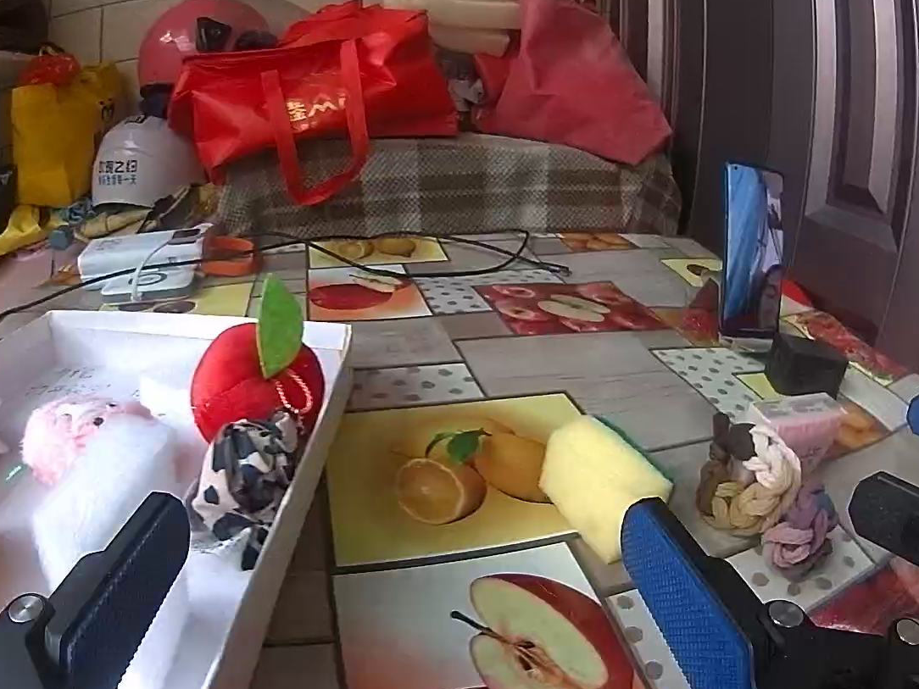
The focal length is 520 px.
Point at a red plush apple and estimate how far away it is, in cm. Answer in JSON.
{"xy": [251, 382], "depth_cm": 23.0}
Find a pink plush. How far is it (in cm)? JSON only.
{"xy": [73, 433], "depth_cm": 19.9}
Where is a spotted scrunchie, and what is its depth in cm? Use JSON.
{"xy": [251, 475], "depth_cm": 17.6}
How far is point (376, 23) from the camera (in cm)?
65.7
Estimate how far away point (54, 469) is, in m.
0.190
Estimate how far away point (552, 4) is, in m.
0.627
